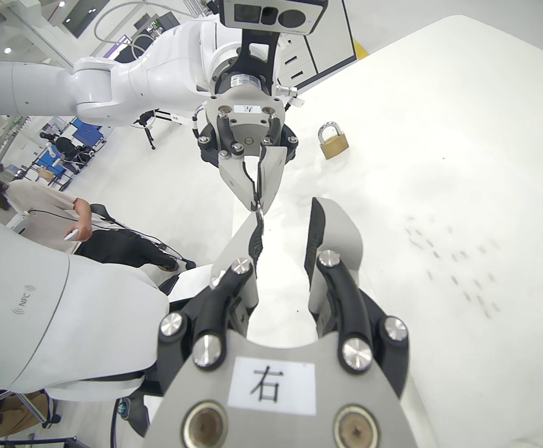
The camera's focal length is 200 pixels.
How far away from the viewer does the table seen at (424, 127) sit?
29.9 centimetres
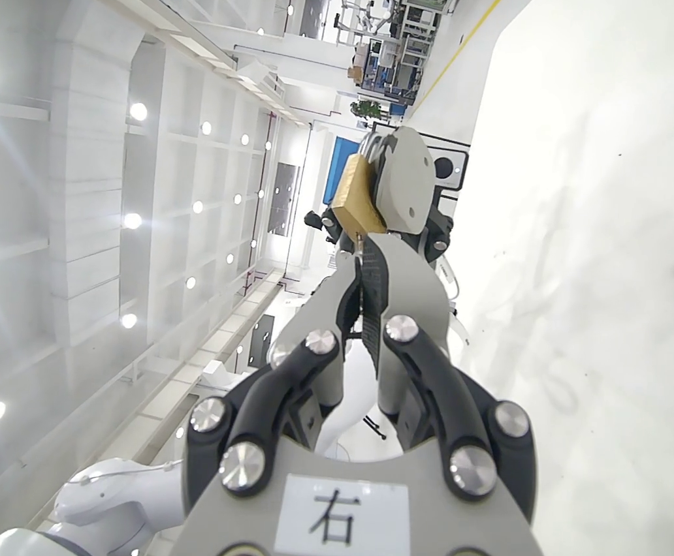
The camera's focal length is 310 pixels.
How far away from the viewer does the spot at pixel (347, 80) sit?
505.1 centimetres
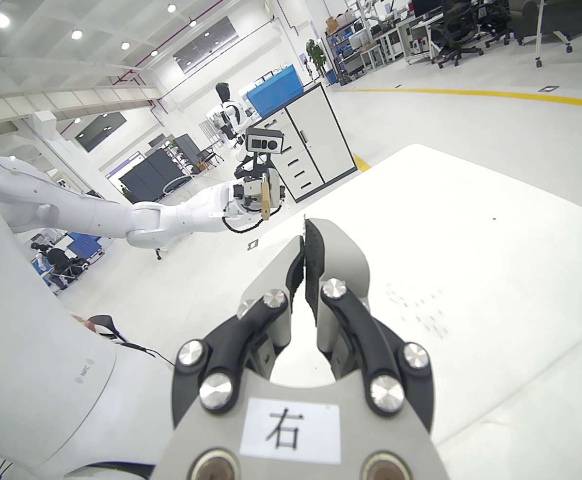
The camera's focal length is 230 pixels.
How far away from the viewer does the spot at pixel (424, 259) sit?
39.5 centimetres
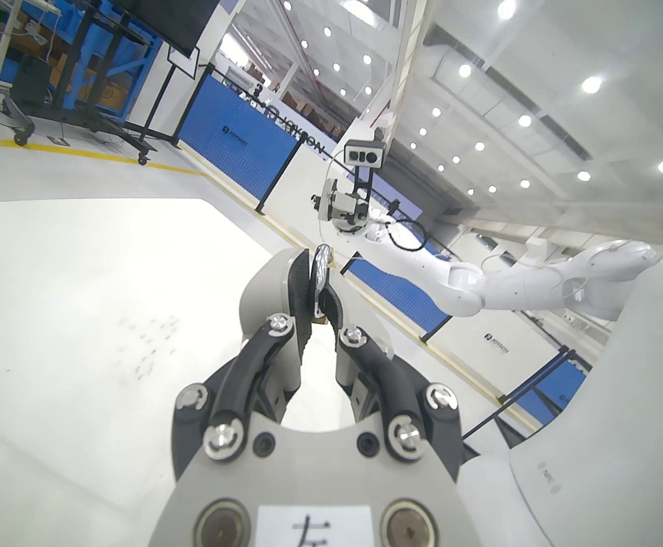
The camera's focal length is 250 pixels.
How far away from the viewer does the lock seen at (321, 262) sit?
12.8 centimetres
